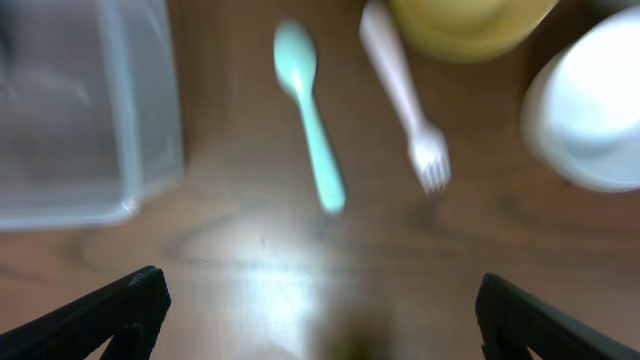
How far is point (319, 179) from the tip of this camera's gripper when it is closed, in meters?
0.193

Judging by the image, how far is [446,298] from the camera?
0.999 ft

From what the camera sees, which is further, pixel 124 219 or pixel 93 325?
pixel 124 219

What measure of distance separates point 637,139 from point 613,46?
3.05 inches

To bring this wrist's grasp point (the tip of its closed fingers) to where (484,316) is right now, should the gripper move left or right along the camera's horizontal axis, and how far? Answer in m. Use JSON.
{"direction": "right", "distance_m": 0.048}

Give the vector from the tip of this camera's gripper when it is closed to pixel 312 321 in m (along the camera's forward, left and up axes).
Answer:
(0.219, 0.004, -0.104)

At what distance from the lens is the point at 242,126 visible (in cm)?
28.4

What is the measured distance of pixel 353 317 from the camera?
12.25 inches

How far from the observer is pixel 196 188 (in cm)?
29.5

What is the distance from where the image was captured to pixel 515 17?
0.240m

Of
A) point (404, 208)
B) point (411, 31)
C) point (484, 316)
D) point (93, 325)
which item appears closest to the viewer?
point (93, 325)

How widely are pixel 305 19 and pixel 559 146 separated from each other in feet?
0.771

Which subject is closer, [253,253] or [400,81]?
[400,81]

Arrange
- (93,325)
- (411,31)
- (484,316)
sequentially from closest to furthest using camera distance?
(93,325), (484,316), (411,31)

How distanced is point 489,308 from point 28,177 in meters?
0.380

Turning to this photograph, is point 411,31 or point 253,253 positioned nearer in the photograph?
point 411,31

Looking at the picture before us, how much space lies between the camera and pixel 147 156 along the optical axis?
289mm

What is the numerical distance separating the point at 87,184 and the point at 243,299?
0.591ft

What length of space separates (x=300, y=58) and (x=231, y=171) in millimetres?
114

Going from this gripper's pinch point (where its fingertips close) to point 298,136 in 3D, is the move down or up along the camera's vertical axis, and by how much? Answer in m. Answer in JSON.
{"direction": "up", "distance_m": 0.072}

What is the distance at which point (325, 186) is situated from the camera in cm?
28.5

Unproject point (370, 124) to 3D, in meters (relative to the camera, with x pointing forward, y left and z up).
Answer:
(0.280, -0.046, 0.047)

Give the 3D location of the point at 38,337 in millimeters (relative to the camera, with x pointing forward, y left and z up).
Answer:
(56, 49, -28)

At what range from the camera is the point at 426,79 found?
27.1cm

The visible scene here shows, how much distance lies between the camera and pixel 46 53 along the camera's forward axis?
0.912 feet

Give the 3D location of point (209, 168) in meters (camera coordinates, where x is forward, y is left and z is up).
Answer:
(0.291, 0.097, 0.009)

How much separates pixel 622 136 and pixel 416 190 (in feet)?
0.564
